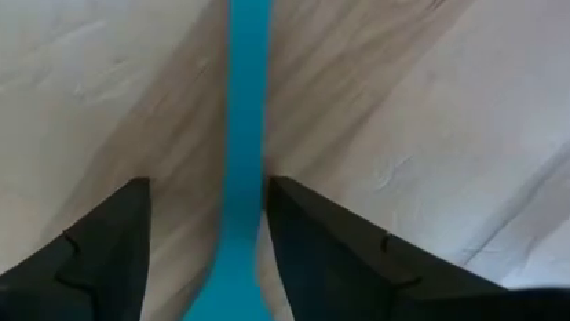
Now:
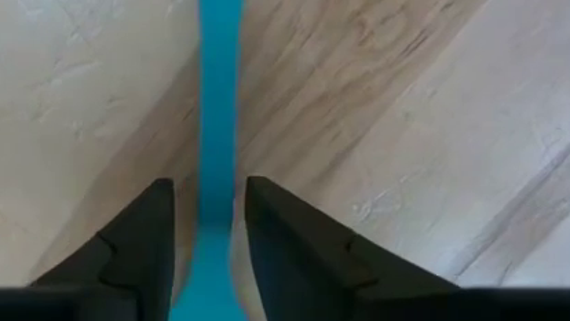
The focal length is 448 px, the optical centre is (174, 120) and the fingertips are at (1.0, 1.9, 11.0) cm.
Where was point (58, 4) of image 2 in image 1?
out of view
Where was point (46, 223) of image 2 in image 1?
[49, 196]
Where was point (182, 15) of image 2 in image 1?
out of view
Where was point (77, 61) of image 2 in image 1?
[80, 20]
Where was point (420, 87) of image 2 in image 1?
[446, 45]
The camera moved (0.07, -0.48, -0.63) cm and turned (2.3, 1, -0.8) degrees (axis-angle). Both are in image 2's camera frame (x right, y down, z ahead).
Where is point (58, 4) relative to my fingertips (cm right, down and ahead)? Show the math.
Same point in image 1: out of view, so can't triangulate
Depth ~ 10.8 cm
Right of the camera = (x - centre x) * depth / focal length = (58 - 174) * 10.8 / 448 = -2.8 cm
Down from the camera = (y - centre y) * depth / focal length = (4 - 120) * 10.8 / 448 = -2.8 cm
Offset = (right, down, depth) - fingertips = (-2.8, -2.8, 10.8) - (1.0, 1.9, 11.0) = (-3.8, -4.7, -0.2) cm
Would the fingertips close on that exact spot? no
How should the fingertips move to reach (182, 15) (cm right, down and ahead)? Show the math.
Same point in image 1: out of view, so can't triangulate
Depth ~ 11.0 cm
Right of the camera = (x - centre x) * depth / focal length = (182 - 174) * 11.0 / 448 = 0.2 cm
Down from the camera = (y - centre y) * depth / focal length = (15 - 120) * 11.0 / 448 = -2.6 cm
Offset = (right, down, depth) - fingertips = (0.2, -2.6, 11.0) - (1.0, 1.9, 11.0) = (-0.8, -4.5, 0.0) cm
Would the fingertips close on that exact spot? no
